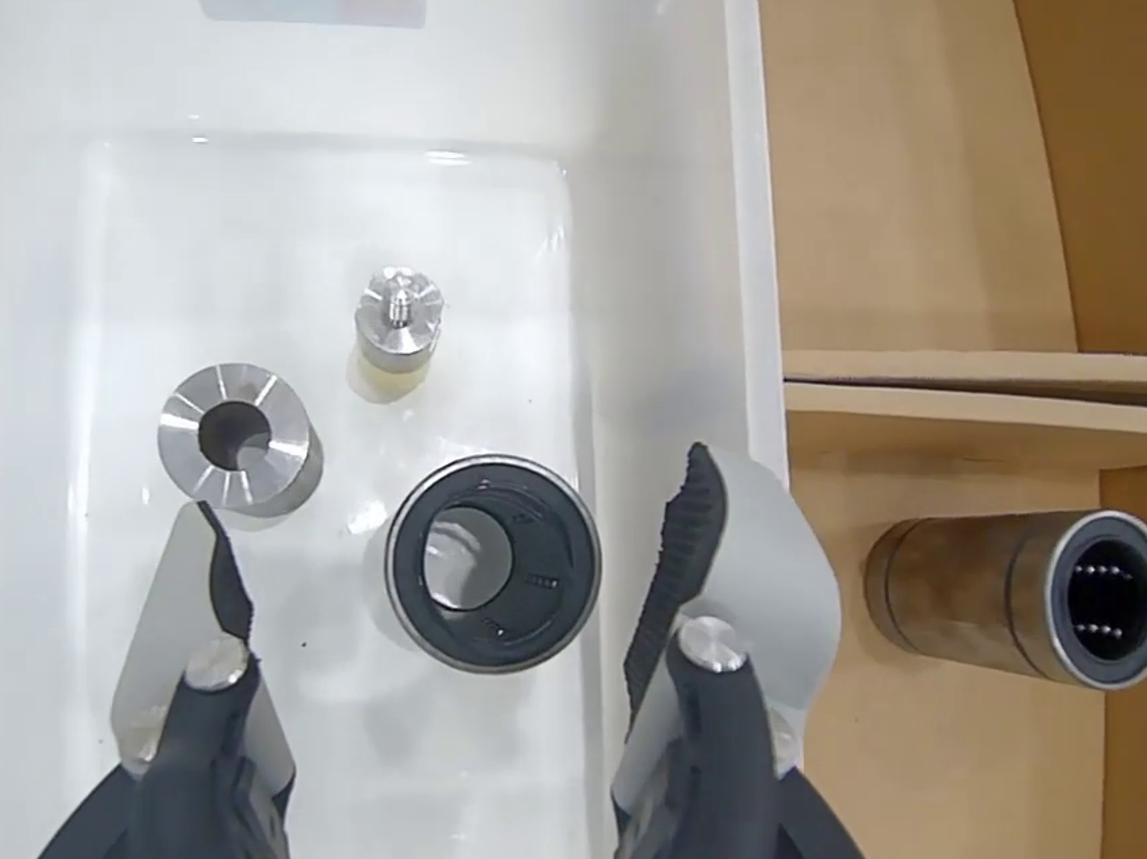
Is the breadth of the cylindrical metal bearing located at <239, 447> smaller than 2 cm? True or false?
false
